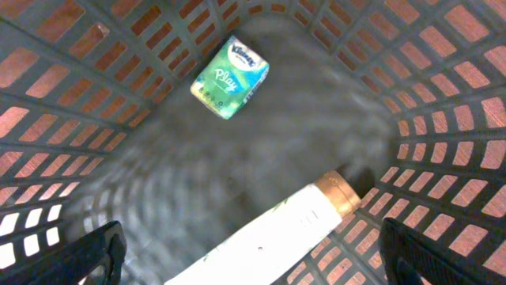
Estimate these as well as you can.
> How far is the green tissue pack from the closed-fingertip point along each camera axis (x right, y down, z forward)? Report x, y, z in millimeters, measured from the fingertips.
-23, -102, 169
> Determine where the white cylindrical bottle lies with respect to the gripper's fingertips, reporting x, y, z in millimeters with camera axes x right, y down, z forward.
16, 59, 159
